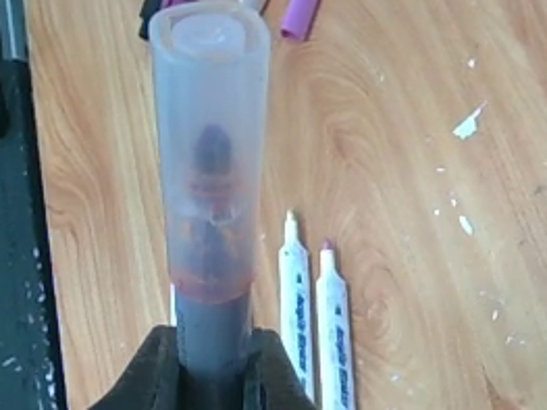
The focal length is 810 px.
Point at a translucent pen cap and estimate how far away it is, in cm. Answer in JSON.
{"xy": [206, 42], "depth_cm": 8.4}
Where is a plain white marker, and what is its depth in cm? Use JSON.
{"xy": [294, 261], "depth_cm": 34.5}
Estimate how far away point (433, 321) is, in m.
0.314
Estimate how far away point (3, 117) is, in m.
0.483
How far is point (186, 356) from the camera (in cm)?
12.0
